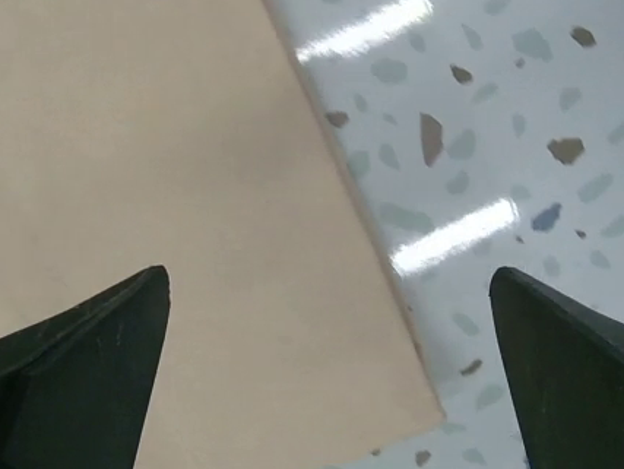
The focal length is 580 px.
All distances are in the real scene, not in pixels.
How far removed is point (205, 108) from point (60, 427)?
22.6 cm

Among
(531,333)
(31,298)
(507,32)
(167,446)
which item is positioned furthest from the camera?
(167,446)

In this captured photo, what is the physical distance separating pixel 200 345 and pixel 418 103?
180 mm

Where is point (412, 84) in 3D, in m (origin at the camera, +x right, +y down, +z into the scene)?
(0.052, -0.078, 0.294)

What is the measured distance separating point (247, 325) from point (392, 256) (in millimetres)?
90

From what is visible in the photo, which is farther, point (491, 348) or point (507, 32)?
point (491, 348)

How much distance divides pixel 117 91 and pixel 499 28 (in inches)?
7.81

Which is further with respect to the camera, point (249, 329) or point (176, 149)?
point (249, 329)

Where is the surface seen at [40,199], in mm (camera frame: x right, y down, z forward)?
(-145, -19, 310)

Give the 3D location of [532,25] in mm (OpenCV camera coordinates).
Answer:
(113, -107, 286)

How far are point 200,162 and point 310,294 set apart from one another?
3.67 inches

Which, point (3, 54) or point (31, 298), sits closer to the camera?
point (3, 54)

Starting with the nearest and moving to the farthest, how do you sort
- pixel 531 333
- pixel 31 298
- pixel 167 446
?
pixel 531 333 < pixel 31 298 < pixel 167 446

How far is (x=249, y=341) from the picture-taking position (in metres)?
0.330

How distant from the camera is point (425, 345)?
1.085ft

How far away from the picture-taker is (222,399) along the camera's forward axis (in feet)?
1.113

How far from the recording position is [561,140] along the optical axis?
0.301 meters

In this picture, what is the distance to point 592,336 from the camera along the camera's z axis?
0.094m

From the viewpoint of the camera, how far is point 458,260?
1.042 feet

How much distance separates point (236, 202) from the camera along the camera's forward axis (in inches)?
12.20

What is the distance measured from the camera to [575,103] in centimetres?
29.6

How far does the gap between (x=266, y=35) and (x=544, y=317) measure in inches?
8.77

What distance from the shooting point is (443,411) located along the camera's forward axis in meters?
0.341
